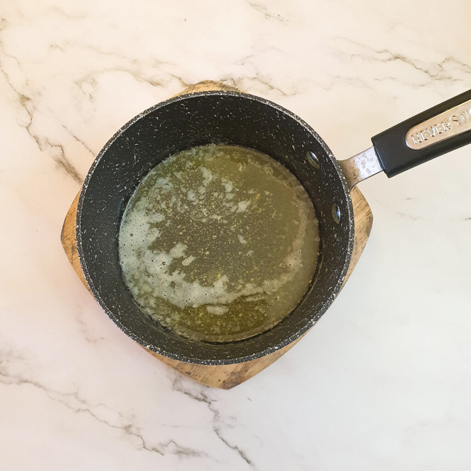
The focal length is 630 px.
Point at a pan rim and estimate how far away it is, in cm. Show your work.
Location: (266, 348)
Endpoints: (126, 122), (294, 339)
Size in pixels = √((294 − 126)² + (339 − 122)²) = 274 px
Physical size ≈ 15.8 cm
Distance from the camera = focal length × physical size ÷ size in pixels = 630 × 15.8 ÷ 274 = 36.3 cm
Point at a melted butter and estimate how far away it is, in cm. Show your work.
Location: (219, 242)
Endpoints: (123, 271), (313, 215)
Size in pixels = √((313 − 123)² + (271 − 215)²) = 198 px
Physical size ≈ 13.4 cm
Distance from the camera = focal length × physical size ÷ size in pixels = 630 × 13.4 ÷ 198 = 42.6 cm
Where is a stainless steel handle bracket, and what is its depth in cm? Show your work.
Location: (360, 167)
Endpoints: (345, 176), (377, 157)
Size in pixels = √((377 − 345)² + (176 − 157)²) = 37 px
Physical size ≈ 2.2 cm
Distance from the camera = focal length × physical size ÷ size in pixels = 630 × 2.2 ÷ 37 = 37.5 cm
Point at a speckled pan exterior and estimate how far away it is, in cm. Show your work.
Location: (178, 138)
Endpoints: (78, 241), (344, 179)
Size in pixels = √((344 − 78)² + (241 − 179)²) = 273 px
Physical size ≈ 17.3 cm
Distance from the camera = focal length × physical size ÷ size in pixels = 630 × 17.3 ÷ 273 = 39.9 cm
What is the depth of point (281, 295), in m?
0.419
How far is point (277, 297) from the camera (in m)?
0.419
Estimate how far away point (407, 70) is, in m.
0.448
